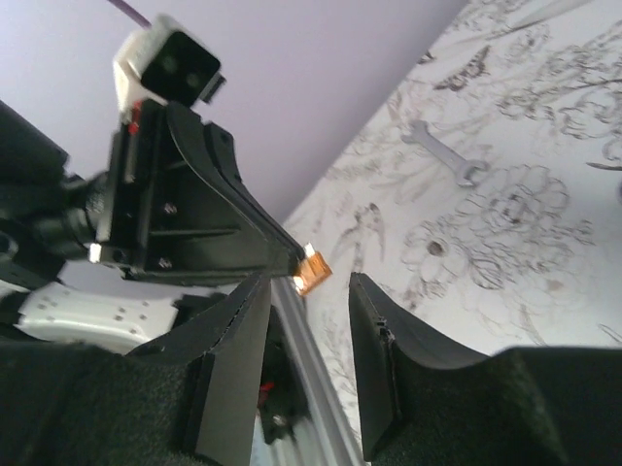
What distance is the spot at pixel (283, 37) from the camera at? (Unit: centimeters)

60.6 centimeters

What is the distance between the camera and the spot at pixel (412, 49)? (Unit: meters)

0.659 meters

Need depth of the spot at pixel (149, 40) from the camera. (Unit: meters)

0.227 meters

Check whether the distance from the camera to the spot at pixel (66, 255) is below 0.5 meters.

yes

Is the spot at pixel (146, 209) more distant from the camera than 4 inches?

yes

